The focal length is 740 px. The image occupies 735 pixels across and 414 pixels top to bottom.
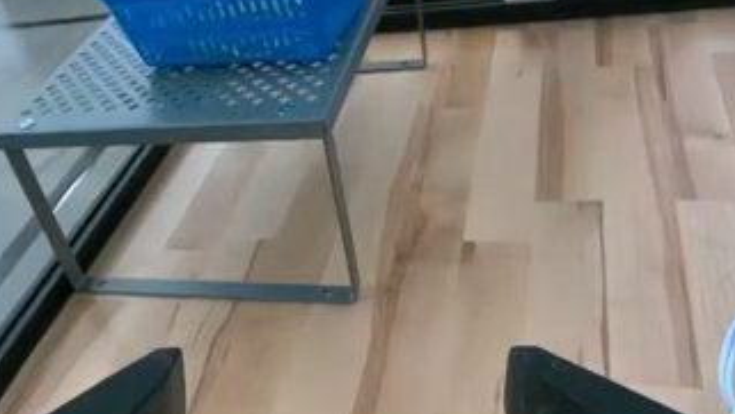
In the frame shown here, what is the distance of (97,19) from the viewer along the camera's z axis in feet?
10.824

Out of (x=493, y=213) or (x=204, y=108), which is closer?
(x=204, y=108)

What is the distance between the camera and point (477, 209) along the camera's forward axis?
527 mm

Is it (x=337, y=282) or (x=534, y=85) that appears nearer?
(x=337, y=282)

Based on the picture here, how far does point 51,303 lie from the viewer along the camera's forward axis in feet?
1.623

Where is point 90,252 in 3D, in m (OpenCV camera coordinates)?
(-0.209, 0.034, 0.538)

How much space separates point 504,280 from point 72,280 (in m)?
0.297

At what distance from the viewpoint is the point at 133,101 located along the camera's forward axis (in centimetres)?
43.9

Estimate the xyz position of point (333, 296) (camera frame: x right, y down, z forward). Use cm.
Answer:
(-2.3, 5.7, 47.4)

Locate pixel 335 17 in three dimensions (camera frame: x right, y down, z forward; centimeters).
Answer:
(-2.0, -11.1, 44.3)

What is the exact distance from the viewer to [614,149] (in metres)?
0.557

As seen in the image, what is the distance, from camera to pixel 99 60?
0.499 meters

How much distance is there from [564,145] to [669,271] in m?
0.147

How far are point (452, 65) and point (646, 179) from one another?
233mm

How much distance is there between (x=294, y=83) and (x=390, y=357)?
0.167 meters

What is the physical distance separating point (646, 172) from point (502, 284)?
14.6 centimetres

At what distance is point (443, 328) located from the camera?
17.43 inches

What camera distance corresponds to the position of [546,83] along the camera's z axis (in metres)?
0.645

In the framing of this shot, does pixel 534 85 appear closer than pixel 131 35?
No

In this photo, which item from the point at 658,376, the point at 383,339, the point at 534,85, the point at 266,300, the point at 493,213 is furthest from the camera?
the point at 534,85

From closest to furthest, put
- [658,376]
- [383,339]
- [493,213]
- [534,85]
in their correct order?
[658,376] → [383,339] → [493,213] → [534,85]

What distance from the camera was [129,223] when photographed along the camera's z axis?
0.574 metres

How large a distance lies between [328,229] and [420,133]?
0.132 meters
